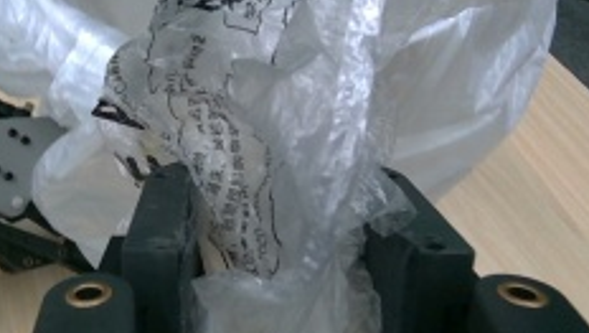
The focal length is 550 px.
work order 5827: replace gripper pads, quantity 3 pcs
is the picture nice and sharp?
no, it's rather soft and blurry, so the small printing is hard to read.

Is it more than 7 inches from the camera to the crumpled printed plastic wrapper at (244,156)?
no

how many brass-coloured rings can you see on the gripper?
there are two brass-coloured rings.

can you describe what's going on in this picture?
a dark gripper has its two jaws around some crumpled see-through plastic with black printing on it. more pale, filmy plastic spreads out behind it, over a light wood-look surface. some dark mechanical parts show at the left edge.

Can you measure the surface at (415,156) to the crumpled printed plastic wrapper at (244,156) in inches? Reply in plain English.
I get 5.5 inches.

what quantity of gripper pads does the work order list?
3 pcs

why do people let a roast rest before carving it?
resting helps the meat hold on to its juices when it's cut.

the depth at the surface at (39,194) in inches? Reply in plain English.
It's about 8.8 inches away.

